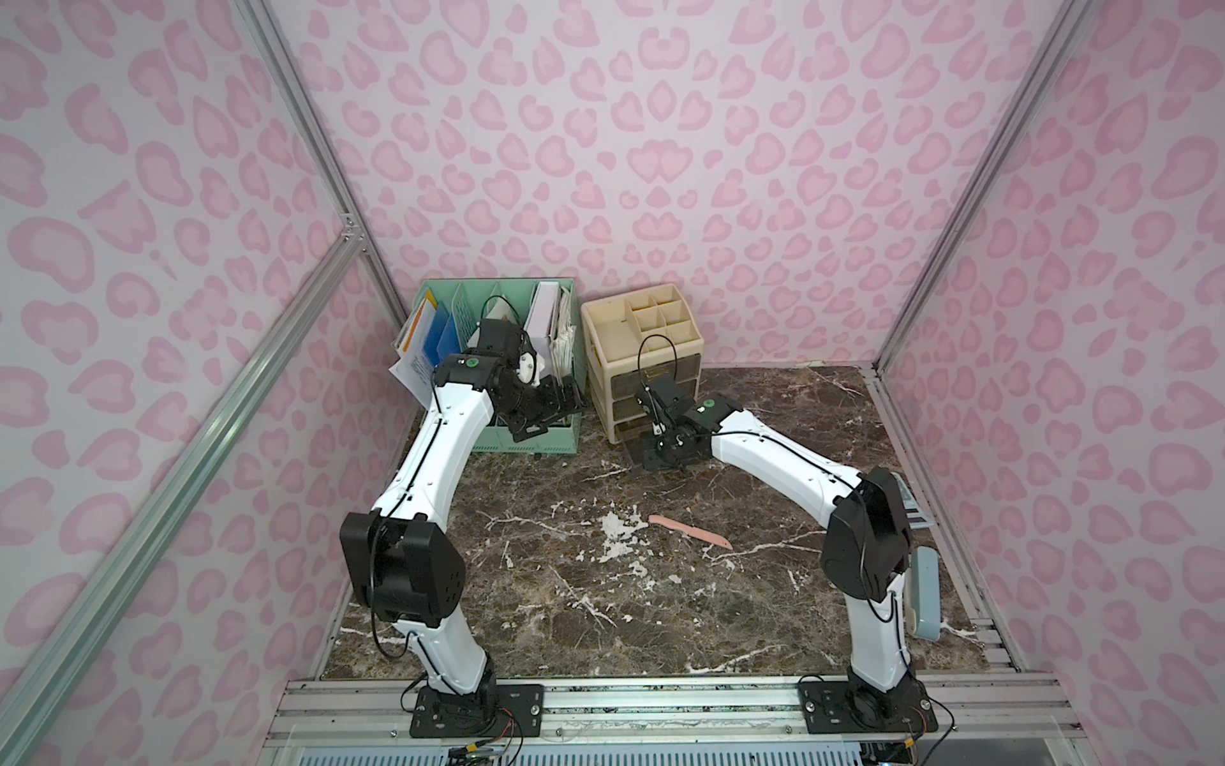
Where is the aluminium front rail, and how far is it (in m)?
(307, 712), 0.756 m
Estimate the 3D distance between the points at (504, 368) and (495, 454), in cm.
49.5
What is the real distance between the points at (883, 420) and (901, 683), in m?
0.663
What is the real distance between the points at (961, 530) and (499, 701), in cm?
95.0
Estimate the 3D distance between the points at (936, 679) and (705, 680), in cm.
38.0
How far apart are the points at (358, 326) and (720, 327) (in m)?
0.812
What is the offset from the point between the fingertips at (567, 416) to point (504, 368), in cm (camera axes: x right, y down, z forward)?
-5.2, -6.6, -22.9
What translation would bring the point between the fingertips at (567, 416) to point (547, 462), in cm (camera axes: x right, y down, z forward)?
-7.1, 10.6, 21.0
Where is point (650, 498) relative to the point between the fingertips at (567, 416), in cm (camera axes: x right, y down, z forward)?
15.4, 17.3, 14.6
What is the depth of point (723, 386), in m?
1.199
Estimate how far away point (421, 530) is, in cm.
45.6
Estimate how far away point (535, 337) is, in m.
0.948
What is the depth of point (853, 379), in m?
1.216
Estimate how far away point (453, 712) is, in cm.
68.9
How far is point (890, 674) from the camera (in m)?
0.619
